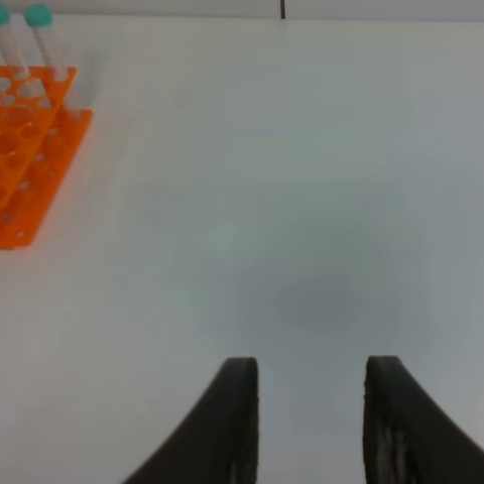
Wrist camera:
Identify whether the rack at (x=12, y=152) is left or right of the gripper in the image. Left.
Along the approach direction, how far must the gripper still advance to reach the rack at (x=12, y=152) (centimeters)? 33.1 cm.
